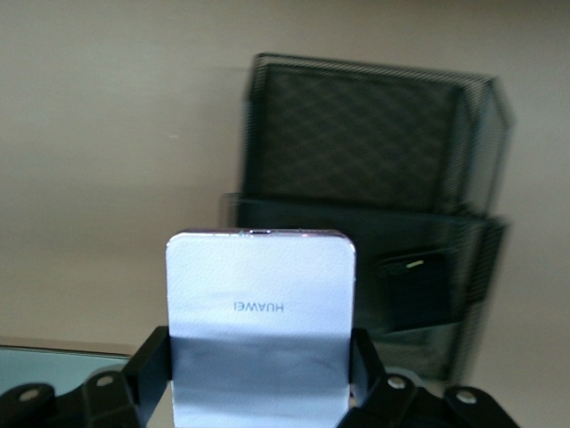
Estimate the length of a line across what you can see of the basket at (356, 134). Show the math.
True size: about 29.4 cm
Edge pixels: (240, 186), (503, 236)
Size in the image = sqrt((503 - 240)^2 + (236 - 186)^2) = 268 px
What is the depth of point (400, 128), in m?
0.427
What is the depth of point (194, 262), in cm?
15.0
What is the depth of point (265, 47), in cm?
40.7
